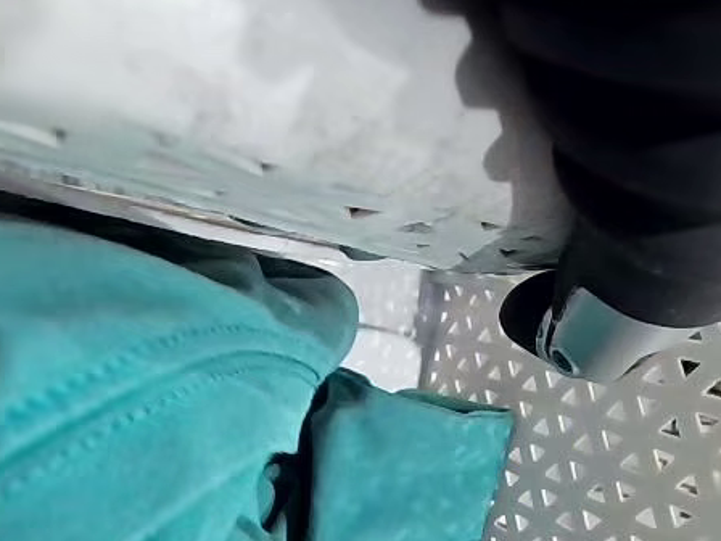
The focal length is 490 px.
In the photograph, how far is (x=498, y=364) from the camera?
18.6 cm

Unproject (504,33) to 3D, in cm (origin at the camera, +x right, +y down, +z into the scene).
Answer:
(1.6, -2.7, 5.6)

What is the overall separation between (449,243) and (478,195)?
0.015 metres

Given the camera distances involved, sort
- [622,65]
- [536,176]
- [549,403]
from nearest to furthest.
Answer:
[622,65] → [536,176] → [549,403]

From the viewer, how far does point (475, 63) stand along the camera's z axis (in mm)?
56

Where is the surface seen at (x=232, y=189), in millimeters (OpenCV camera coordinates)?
(-17, -11, 69)

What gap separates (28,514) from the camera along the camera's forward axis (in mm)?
63

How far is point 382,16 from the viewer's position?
5.2cm

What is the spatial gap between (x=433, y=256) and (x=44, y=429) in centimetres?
6.3

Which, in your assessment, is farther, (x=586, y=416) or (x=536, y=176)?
(x=586, y=416)

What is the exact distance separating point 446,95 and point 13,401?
0.207 ft

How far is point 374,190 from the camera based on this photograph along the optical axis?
6.6 cm

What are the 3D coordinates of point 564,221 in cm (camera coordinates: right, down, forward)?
(3.1, -0.8, 7.2)

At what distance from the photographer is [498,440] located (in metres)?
0.173

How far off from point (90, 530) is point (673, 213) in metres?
0.083

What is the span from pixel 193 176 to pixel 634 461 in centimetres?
14.4

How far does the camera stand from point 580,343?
8.5 centimetres

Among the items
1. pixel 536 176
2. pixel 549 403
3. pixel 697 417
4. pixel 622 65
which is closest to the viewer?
pixel 622 65

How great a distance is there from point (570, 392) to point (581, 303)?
3.75 inches

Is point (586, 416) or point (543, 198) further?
point (586, 416)

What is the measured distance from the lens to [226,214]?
0.083 m

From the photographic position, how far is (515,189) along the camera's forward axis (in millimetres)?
67
